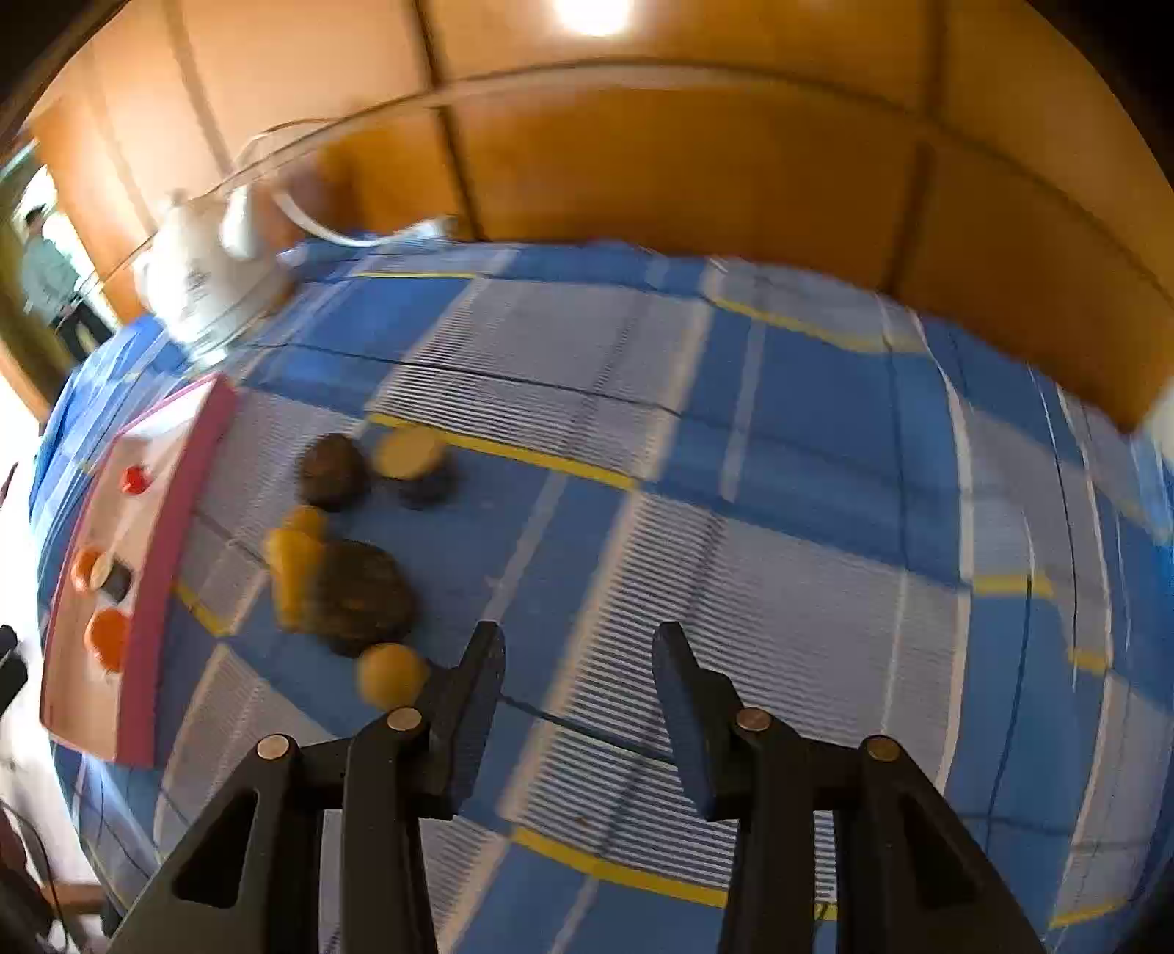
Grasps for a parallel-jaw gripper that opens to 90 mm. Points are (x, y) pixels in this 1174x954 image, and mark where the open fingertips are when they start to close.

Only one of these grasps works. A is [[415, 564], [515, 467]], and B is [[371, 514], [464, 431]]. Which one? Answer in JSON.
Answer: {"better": "B", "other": "misses"}

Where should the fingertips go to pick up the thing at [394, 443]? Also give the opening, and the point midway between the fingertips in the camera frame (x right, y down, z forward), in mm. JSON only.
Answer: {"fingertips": [[375, 503], [467, 442]], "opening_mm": 55, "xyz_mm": [-77, -19, 210]}

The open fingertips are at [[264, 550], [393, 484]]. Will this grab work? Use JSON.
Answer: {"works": false, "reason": "blocked"}

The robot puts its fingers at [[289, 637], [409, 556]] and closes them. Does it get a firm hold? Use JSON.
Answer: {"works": true}

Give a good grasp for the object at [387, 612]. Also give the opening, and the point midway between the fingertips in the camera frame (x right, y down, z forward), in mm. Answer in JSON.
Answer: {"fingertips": [[276, 615], [418, 534]], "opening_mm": 84, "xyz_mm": [-106, 29, 182]}

